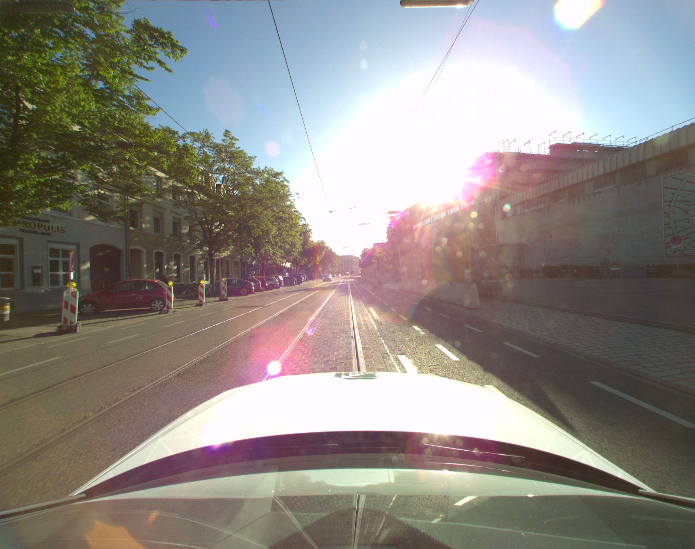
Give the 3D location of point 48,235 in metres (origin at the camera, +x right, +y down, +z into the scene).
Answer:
(-15.07, -1.83, 12.89)

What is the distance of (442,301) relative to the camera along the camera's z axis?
1270 centimetres

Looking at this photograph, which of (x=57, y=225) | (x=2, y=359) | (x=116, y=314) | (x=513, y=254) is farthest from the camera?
(x=513, y=254)

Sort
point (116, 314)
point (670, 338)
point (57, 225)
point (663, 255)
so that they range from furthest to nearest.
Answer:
point (663, 255) → point (57, 225) → point (116, 314) → point (670, 338)

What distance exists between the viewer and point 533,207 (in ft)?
111

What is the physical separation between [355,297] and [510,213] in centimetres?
3262

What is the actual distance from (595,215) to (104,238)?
41328 mm

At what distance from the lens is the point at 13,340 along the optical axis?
23.4 ft

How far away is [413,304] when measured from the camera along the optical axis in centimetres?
1188

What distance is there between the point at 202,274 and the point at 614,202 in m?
40.9

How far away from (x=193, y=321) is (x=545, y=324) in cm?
1101

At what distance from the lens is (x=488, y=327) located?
682 cm

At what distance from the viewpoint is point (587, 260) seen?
27308 mm

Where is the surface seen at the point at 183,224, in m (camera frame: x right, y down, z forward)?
(-15.38, -4.37, 23.61)

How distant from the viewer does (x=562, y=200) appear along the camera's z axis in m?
29.9

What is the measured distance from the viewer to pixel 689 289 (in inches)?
431

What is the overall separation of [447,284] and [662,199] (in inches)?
916

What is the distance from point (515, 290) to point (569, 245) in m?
21.0

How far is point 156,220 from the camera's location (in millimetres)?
21003

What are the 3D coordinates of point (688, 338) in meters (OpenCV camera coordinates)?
(6.46, 1.25, 5.00)

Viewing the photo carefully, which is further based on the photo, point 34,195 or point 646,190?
point 646,190

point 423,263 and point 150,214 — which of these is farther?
point 150,214
